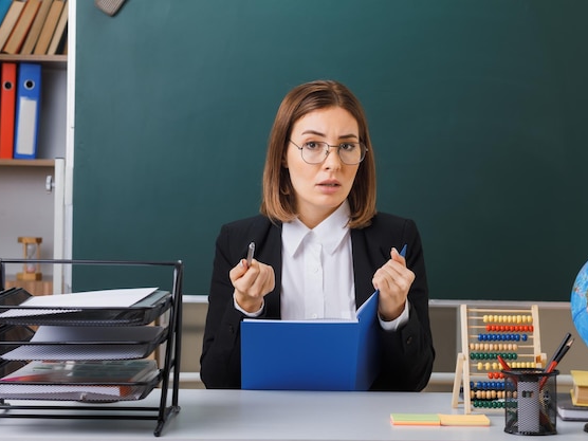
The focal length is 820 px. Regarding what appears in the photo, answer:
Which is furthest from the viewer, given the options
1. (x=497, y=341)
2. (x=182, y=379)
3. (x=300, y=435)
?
(x=182, y=379)

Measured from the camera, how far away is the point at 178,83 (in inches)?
121

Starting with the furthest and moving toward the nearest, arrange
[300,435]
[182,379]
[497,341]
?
[182,379] > [497,341] > [300,435]

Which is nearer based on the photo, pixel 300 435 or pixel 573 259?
pixel 300 435

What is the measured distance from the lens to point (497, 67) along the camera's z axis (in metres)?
3.09

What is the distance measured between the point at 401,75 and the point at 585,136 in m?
0.73

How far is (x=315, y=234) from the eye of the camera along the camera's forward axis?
7.21 feet

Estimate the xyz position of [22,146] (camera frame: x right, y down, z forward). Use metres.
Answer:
(-1.18, -0.32, 3.53)

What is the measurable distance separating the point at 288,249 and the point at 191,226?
0.94m

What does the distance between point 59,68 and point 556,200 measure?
2251mm

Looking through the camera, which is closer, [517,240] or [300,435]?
[300,435]

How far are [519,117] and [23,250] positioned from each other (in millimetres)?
2204

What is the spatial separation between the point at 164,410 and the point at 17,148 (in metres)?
2.49

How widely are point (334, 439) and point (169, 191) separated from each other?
1.93 metres

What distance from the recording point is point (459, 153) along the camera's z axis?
3.08m

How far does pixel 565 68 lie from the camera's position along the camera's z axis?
3087 millimetres

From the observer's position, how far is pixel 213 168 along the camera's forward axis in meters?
3.06

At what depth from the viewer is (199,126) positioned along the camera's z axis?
10.1 feet

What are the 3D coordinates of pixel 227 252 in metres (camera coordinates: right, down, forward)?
(-0.18, 0.09, 2.25)

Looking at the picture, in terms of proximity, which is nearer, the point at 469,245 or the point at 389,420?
the point at 389,420

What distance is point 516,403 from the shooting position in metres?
1.35

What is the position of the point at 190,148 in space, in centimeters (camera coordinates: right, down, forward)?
(-39, -27, 307)

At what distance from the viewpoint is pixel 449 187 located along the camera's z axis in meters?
3.07
